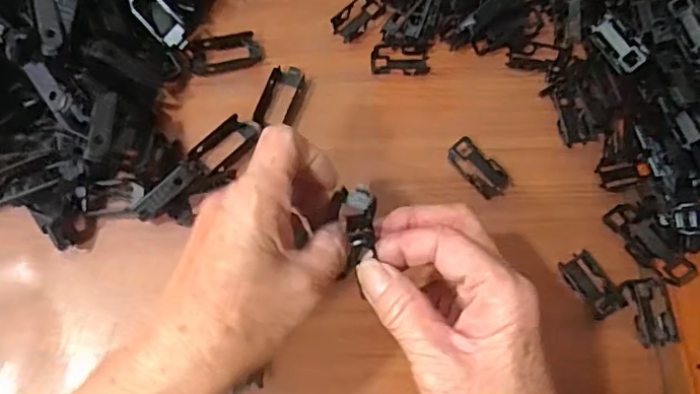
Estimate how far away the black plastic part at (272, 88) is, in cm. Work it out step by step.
Opposite edges: (289, 66), (264, 127)
Actual span ≈ 4.5 cm
Span in pixels = sqrt((289 - 264)^2 + (127 - 66)^2) = 66 px
Focal length ≈ 560 px
Distance from the camera = focal length * actual span / span in pixels = 560 * 4.5 / 66 = 38.2 cm
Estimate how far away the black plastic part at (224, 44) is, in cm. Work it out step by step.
Opposite edges: (188, 59), (262, 47)
Actual span ≈ 5.2 cm
Span in pixels = sqrt((262 - 188)^2 + (59 - 47)^2) = 75 px
Distance from the camera = focal length * actual span / span in pixels = 560 * 5.2 / 75 = 38.8 cm
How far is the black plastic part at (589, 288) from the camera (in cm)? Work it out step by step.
Opposite edges: (572, 254), (617, 311)
Actual span ≈ 4.5 cm
Span in pixels = sqrt((617 - 572)^2 + (311 - 254)^2) = 73 px
Distance from the camera = focal length * actual span / span in pixels = 560 * 4.5 / 73 = 34.5 cm
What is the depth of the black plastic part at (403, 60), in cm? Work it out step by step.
Opposite edges: (370, 58), (428, 60)
Actual span ≈ 4.1 cm
Span in pixels = sqrt((428 - 370)^2 + (60 - 58)^2) = 58 px
Distance from the camera = focal length * actual span / span in pixels = 560 * 4.1 / 58 = 39.6 cm
